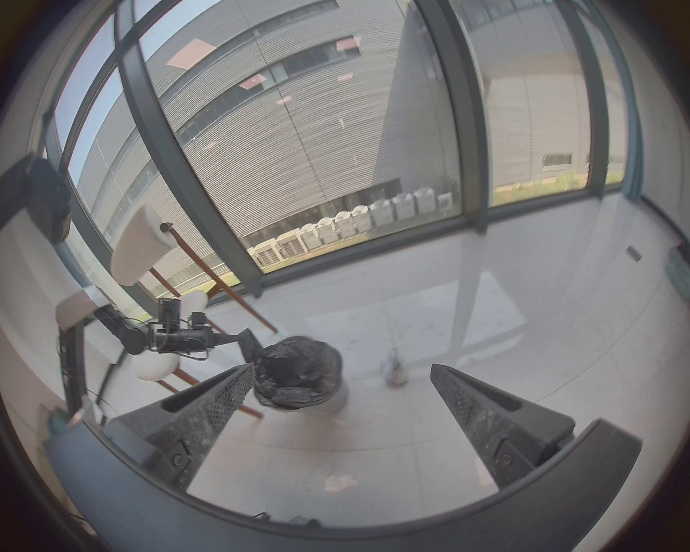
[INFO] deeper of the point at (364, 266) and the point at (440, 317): The point at (364, 266)
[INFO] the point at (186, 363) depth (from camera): 36.3 inches
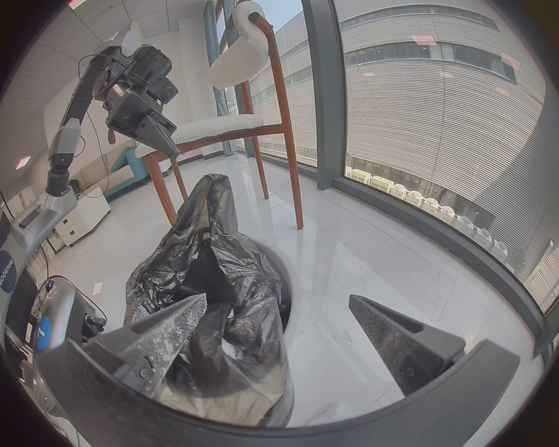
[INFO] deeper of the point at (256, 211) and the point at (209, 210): The point at (256, 211)
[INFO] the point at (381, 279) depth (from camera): 14.4 inches
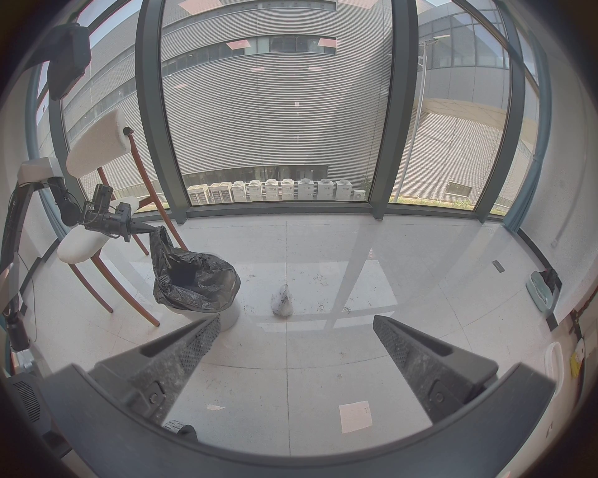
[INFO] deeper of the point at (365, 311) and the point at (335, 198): The point at (335, 198)
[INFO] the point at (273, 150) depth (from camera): 36.1 inches
